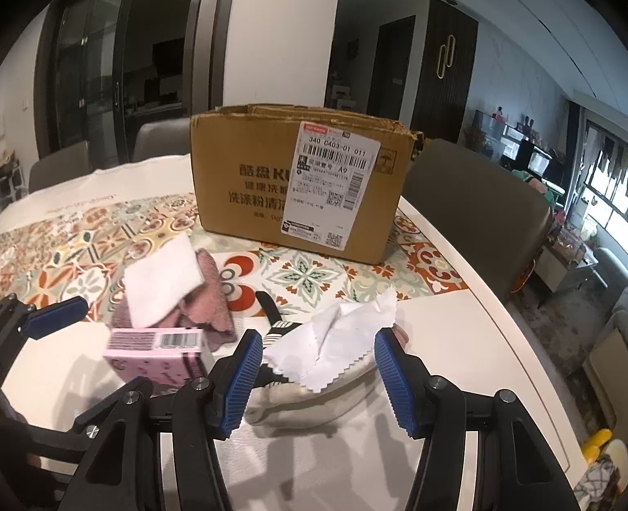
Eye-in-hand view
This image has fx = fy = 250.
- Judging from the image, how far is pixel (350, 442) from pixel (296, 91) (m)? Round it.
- Roughly 1.53 m in a straight line.
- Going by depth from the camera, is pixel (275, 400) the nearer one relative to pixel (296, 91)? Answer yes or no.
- Yes
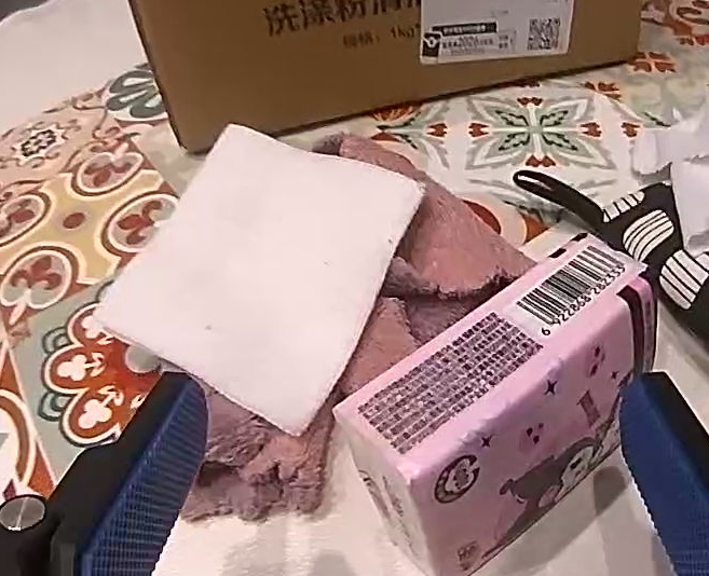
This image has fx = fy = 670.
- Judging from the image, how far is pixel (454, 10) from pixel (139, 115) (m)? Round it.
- Roughly 0.18 m in a straight line.
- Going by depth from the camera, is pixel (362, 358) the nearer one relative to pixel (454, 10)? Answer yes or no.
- Yes
